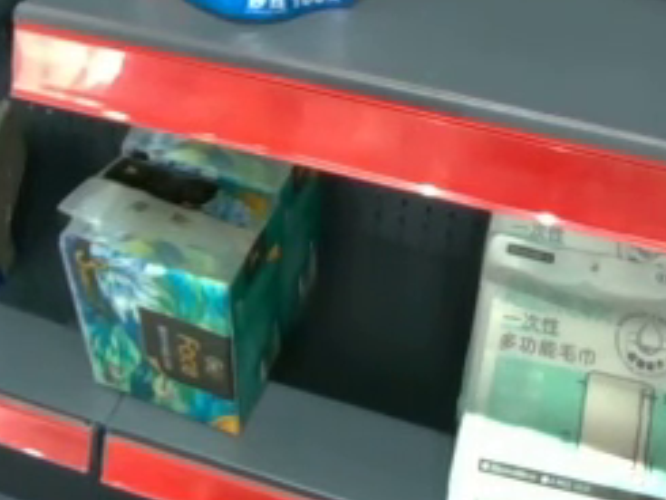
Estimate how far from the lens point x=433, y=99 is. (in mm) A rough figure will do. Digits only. 397
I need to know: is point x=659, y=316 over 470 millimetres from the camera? Yes.
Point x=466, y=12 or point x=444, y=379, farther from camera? point x=444, y=379
